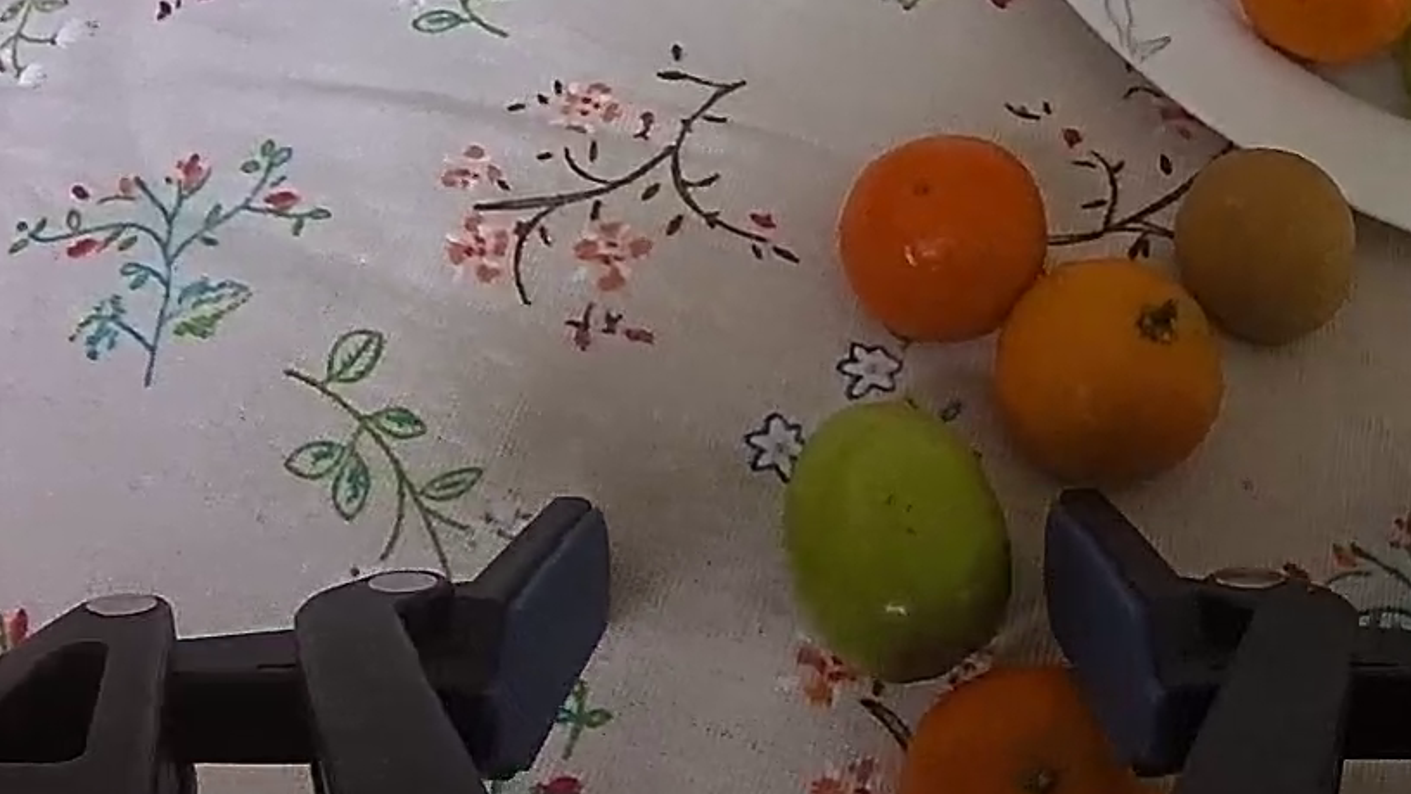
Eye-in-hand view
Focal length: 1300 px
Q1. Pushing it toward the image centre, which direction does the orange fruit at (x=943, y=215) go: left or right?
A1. Left

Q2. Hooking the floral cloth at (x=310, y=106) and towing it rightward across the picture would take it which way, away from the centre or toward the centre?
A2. Toward the centre

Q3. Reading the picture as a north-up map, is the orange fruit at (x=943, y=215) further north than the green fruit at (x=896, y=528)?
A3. Yes

